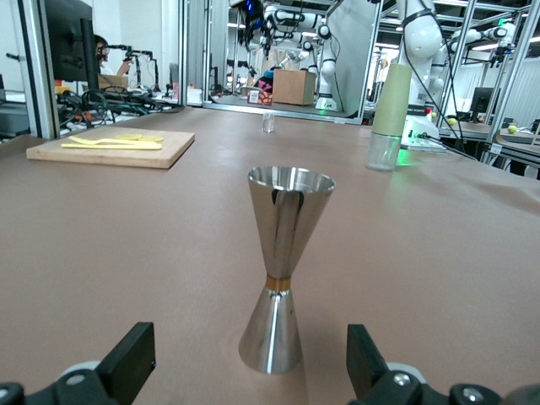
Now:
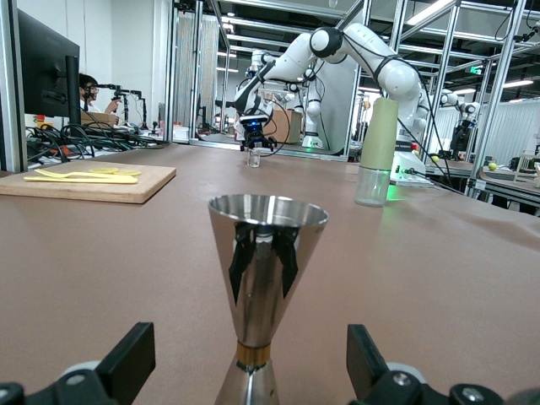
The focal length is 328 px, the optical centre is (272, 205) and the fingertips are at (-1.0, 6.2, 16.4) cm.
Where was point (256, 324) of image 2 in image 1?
[281, 262]
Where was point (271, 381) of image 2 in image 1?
[291, 304]
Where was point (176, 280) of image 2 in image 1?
[208, 235]
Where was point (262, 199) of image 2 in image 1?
[286, 170]
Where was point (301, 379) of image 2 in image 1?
[314, 309]
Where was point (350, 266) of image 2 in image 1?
[358, 225]
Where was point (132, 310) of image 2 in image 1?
[175, 258]
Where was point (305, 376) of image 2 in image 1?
[317, 308]
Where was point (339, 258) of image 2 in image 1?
[349, 218]
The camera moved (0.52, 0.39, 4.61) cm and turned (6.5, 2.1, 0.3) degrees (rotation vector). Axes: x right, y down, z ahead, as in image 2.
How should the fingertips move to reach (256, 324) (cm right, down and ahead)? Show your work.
Match in image 1: (281, 262)
Lens distortion: small
With the camera's turn undone = (281, 262) rotated by (-6.5, -2.1, -0.3) degrees = (269, 301)
Disparity in y = 301 - 324 = -23 px
Pixels from centre = 301 - 205 = 96 px
Depth = (focal length · move down - pixels from centre · move ahead) / disparity = (328 · 0.39 - 96 · 4.61) / (-23) = (127.92 - 442.56) / (-23) = -314.64 / (-23) = 13.7 cm
Right of the camera = (x - centre x) · depth / focal length = (256 - 272) · 13.7 / 328 = -0.7 cm
Down from the camera = (y - centre y) · depth / focal length = (324 - 205) · 13.7 / 328 = 5.0 cm
Offset = (right, down, depth) - fingertips = (-0.7, 5.0, 13.7) - (-1.0, 6.2, 16.4) = (0.3, -1.2, -2.7) cm
Between the fingers? maybe
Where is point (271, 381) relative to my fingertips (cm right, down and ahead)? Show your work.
Match in image 1: (291, 304)
Lens distortion: small
With the camera's turn undone = (291, 304) rotated by (-6.5, -2.1, -0.3) degrees = (280, 346)
Disparity in y = 346 - 381 = -35 px
Pixels from centre = 346 - 205 = 141 px
Depth = (focal length · move down - pixels from centre · move ahead) / disparity = (328 · 0.39 - 141 · 4.61) / (-35) = (127.92 - 650.01) / (-35) = -522.09 / (-35) = 14.9 cm
Right of the camera = (x - centre x) · depth / focal length = (271 - 272) · 14.9 / 328 = 0.0 cm
Down from the camera = (y - centre y) · depth / focal length = (381 - 205) · 14.9 / 328 = 8.0 cm
Offset = (right, down, depth) - fingertips = (0.0, 8.0, 14.9) - (-1.0, 6.2, 16.4) = (1.0, 1.8, -1.5) cm
Between the fingers? maybe
